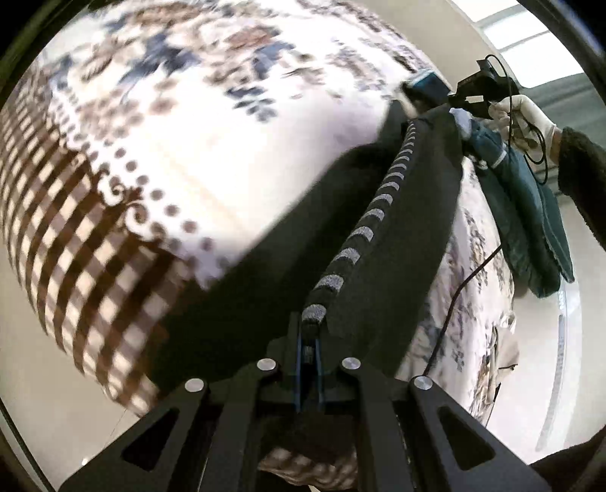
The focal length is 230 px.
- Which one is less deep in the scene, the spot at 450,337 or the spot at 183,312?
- The spot at 183,312
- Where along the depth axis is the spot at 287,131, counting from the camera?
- 25.3 centimeters
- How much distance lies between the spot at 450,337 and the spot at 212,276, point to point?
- 43.6 centimeters
